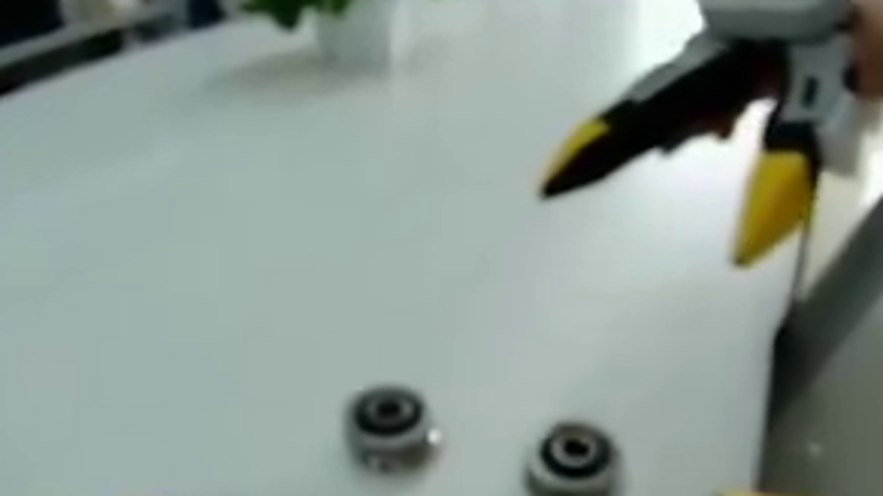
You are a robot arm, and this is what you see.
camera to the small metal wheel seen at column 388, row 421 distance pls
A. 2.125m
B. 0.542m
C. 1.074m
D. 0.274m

D

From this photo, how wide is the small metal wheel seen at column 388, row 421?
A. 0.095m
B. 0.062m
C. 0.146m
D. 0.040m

D

